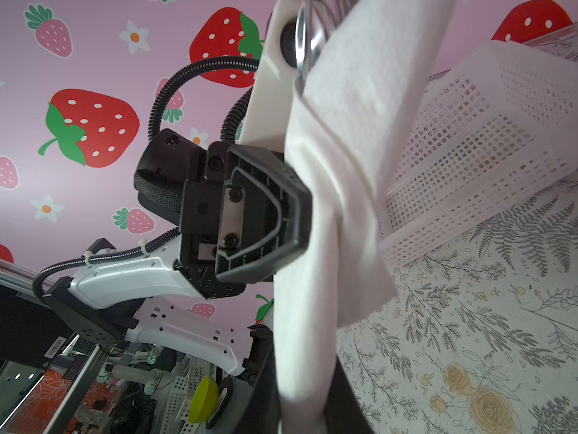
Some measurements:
### From where this photo was taken, how far away is the spot at (475, 32)?
A. 0.907m B. 0.511m C. 1.611m
B. 0.511m

### Straight-line distance, the spot at (363, 141) to the spot at (475, 32)?
A. 0.407m B. 1.219m C. 0.705m D. 0.235m
C. 0.705m

### How far from the camera would you say the spot at (363, 141) is?
A. 0.133m B. 0.196m C. 0.090m D. 0.061m
D. 0.061m

### Tell me the distance between the spot at (191, 42) and the spot at (136, 110).
A. 0.205m B. 0.449m
A. 0.205m

### How far is the spot at (445, 143) located from the spot at (494, 262)?
A. 0.390m B. 0.257m
B. 0.257m

### What's the camera's distance to the spot at (445, 143)?
A. 0.470m B. 0.310m C. 1.080m D. 0.713m
A. 0.470m

### If I'm looking through this camera, how far away is the spot at (130, 158)?
A. 0.322m B. 0.632m
B. 0.632m

